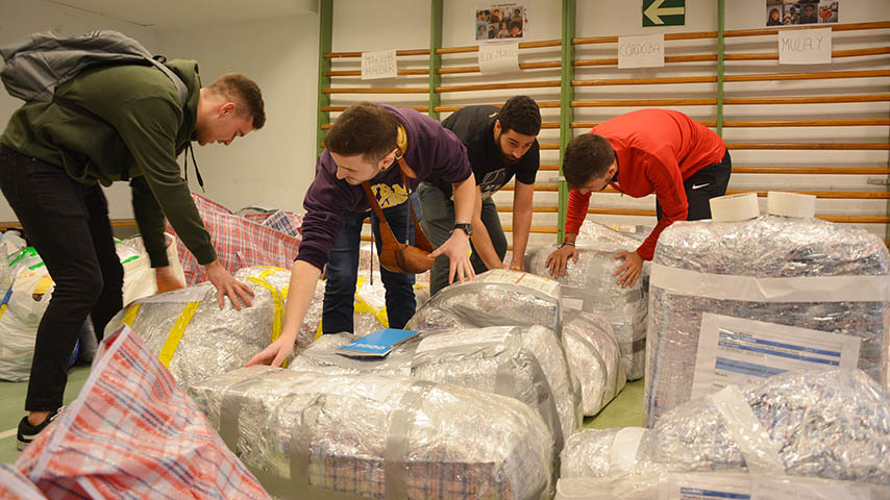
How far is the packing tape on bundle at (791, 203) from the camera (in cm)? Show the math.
Opposite edges: (766, 202), (816, 206)
Real size ≈ 9.2 cm
Size in the image = √((816 − 766)² + (206 − 202)²) = 50 px
Focal length ≈ 620 px
Distance = focal length × real size / size in the image = 620 × 9.2 / 50 = 114.1 cm
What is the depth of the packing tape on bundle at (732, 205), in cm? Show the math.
Opposite edges: (710, 210), (759, 204)
Real size ≈ 9.2 cm
Size in the image = √((759 − 710)² + (210 − 204)²) = 49 px
Distance = focal length × real size / size in the image = 620 × 9.2 / 49 = 116.4 cm
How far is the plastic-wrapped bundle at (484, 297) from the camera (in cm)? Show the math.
Opposite edges: (416, 311), (562, 317)
Real size ≈ 36.5 cm
Size in the image = √((562 − 416)² + (317 − 311)²) = 146 px
Distance = focal length × real size / size in the image = 620 × 36.5 / 146 = 155.0 cm
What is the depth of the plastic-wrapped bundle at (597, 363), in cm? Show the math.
Opposite edges: (572, 309), (600, 412)
Real size ≈ 32.9 cm
Size in the image = √((600 − 572)² + (412 − 309)²) = 107 px
Distance = focal length × real size / size in the image = 620 × 32.9 / 107 = 190.6 cm
